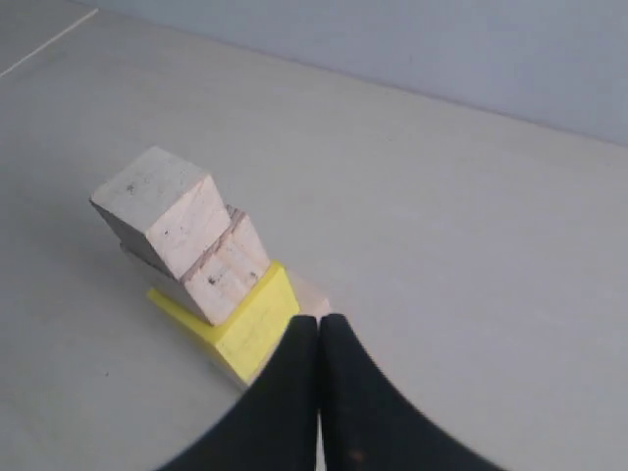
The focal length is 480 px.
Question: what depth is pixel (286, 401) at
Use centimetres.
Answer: Around 7.9 cm.

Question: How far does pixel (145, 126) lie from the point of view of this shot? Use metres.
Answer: About 0.630 m.

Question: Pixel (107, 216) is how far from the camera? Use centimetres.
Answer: Maybe 21.7 cm.

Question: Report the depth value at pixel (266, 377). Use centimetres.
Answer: 8.7 cm.

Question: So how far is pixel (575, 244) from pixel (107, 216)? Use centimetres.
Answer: 37.7 cm

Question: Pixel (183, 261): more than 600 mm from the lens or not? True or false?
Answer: false

